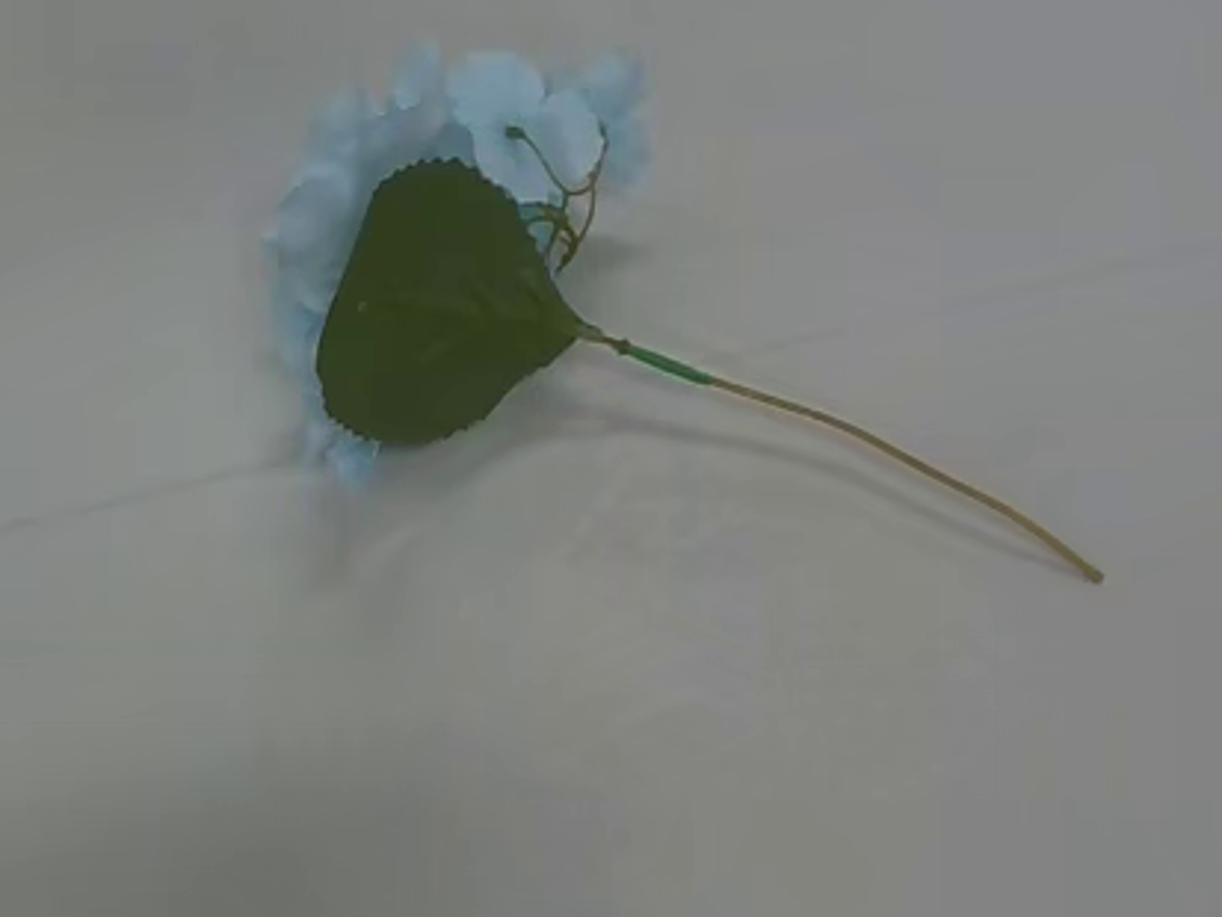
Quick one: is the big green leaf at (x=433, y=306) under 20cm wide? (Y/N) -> Y
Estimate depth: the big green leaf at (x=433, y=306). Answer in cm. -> 37.1cm
